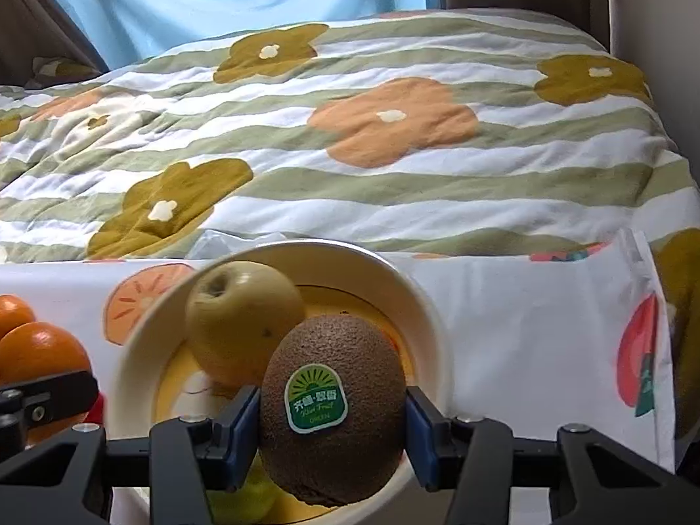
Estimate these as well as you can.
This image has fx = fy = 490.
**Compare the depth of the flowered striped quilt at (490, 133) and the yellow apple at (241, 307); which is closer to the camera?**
Should be the yellow apple.

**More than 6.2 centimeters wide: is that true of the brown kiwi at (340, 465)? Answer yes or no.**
No.

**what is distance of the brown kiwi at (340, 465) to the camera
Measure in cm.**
Maybe 11.8 centimeters.

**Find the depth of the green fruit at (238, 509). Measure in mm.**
Approximately 197 millimeters.

